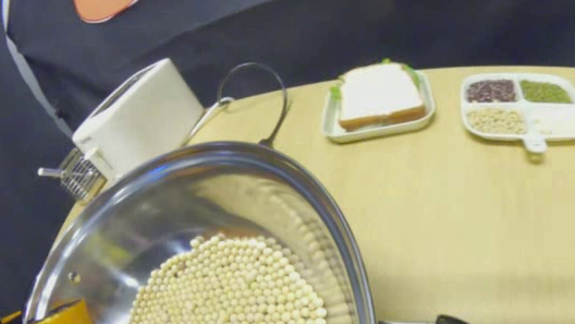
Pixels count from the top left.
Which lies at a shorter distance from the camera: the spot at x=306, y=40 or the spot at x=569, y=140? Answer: The spot at x=569, y=140 is closest.
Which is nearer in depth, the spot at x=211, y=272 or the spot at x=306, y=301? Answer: That would be the spot at x=306, y=301.
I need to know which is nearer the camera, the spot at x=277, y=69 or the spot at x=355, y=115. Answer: The spot at x=355, y=115 is closer.
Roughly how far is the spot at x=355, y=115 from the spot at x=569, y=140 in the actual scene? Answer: Somewhere around 262 mm.
